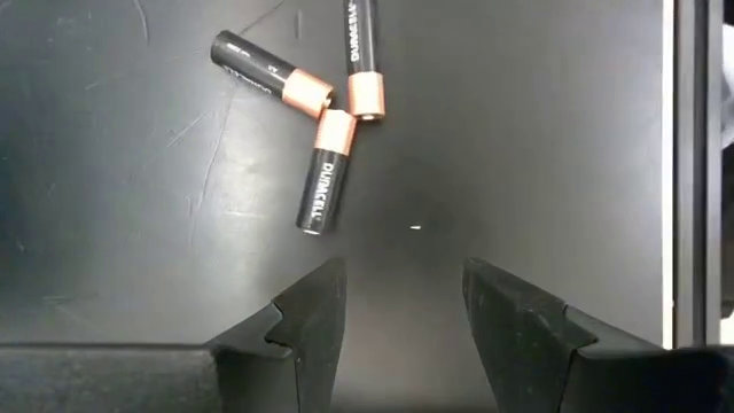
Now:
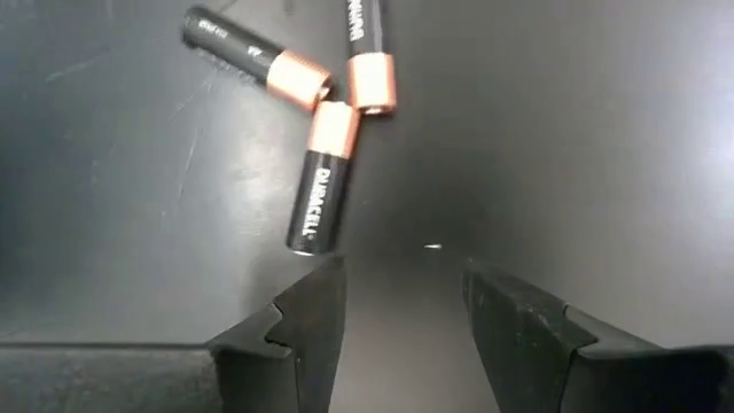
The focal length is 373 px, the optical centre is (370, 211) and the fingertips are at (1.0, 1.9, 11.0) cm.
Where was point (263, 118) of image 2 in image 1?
[276, 123]
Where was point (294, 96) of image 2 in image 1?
[305, 105]
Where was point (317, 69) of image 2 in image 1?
[322, 84]
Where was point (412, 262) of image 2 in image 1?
[399, 242]
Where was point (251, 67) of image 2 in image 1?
[268, 81]
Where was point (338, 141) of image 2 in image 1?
[340, 141]
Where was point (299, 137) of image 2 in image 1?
[307, 138]
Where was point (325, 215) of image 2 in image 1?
[329, 201]
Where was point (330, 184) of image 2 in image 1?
[333, 175]
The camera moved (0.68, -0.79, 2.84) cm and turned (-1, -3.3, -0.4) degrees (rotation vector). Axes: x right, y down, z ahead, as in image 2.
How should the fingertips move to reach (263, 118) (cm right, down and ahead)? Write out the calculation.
In image 1: (276, 123)
Lens distortion: small
Without the rotation = (276, 123) rotated by (1, 3.3, 0.4) degrees = (299, 117)
Parallax in x = 299 - 263 = 36 px
Pixels from centre = 299 - 370 = -71 px
Depth = (focal length × move right - pixels from centre × move ahead) / parallax = (373 × 0.68 - (-71) × 2.84) / 36 = (253.64 - (-201.64)) / 36 = 455.28 / 36 = 12.6 cm
Right of the camera = (x - centre x) × depth / focal length = (263 - 370) × 12.6 / 373 = -3.6 cm
Down from the camera = (y - centre y) × depth / focal length = (118 - 211) × 12.6 / 373 = -3.1 cm
From the fingertips = (right, down, depth) - fingertips = (-3.6, -3.1, 12.6) - (1.0, 1.9, 11.0) = (-4.6, -5.0, 1.6) cm
Is that point where the fingertips would close? no
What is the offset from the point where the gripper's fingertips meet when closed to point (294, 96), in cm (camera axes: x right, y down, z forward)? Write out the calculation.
In image 1: (305, 105)
Lens distortion: small
Without the rotation = (305, 105) rotated by (1, 3.3, 0.4) degrees = (327, 98)
Parallax in x = 327 - 294 = 33 px
Pixels from centre = 327 - 370 = -43 px
Depth = (focal length × move right - pixels from centre × move ahead) / parallax = (373 × 0.68 - (-43) × 2.84) / 33 = (253.64 - (-122.12)) / 33 = 375.76 / 33 = 11.4 cm
Right of the camera = (x - centre x) × depth / focal length = (294 - 370) × 11.4 / 373 = -2.3 cm
Down from the camera = (y - centre y) × depth / focal length = (96 - 211) × 11.4 / 373 = -3.5 cm
From the fingertips = (right, down, depth) - fingertips = (-2.3, -3.5, 11.4) - (1.0, 1.9, 11.0) = (-3.3, -5.4, 0.4) cm
Is that point where the fingertips would close? no
